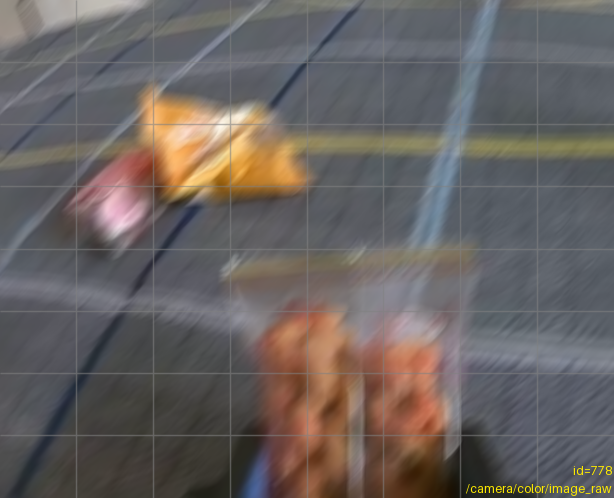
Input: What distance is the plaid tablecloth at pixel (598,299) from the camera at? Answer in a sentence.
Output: In camera coordinates, the plaid tablecloth at pixel (598,299) has a depth of 15.7 cm.
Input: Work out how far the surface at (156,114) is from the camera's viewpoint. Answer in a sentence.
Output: The photo places the surface at (156,114) at a depth of 23.5 cm.
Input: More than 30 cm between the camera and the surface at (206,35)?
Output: Yes
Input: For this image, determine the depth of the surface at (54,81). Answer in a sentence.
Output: The camera is separated from the surface at (54,81) by 47.4 cm.
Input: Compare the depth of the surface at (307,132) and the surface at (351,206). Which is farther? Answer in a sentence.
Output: Comparing how far the surface at (307,132) and the surface at (351,206) are from the camera, the farther is the surface at (307,132).
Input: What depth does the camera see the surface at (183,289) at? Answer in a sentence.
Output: From where the picture was taken, the surface at (183,289) is about 20.5 cm away.
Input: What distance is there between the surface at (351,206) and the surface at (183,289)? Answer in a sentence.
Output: From the surface at (351,206) to the surface at (183,289) it is 7.3 cm.
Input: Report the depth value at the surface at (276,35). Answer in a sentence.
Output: The distance between the lens and the surface at (276,35) is 39.9 cm.
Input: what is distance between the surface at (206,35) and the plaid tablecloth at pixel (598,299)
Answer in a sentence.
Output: The surface at (206,35) and the plaid tablecloth at pixel (598,299) sit about 39.1 cm from each other.
